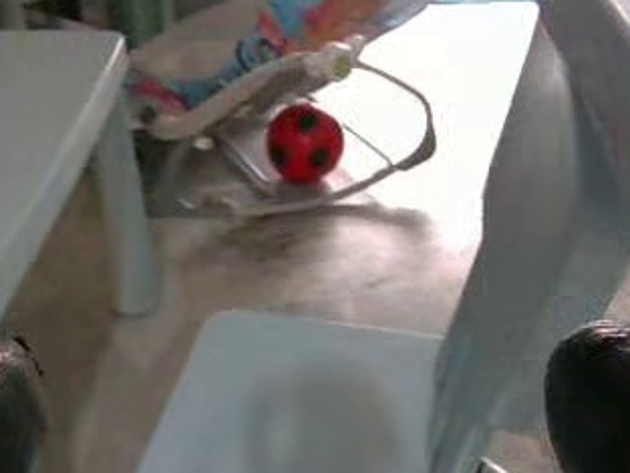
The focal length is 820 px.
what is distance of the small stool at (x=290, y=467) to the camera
28.4 in.
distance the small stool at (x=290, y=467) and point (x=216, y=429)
3.3 in.
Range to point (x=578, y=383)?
3.8 in.
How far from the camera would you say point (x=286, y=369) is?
32.6 in.
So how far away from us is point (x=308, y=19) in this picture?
67.5 in.
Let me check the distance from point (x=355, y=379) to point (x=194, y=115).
29.7 in.
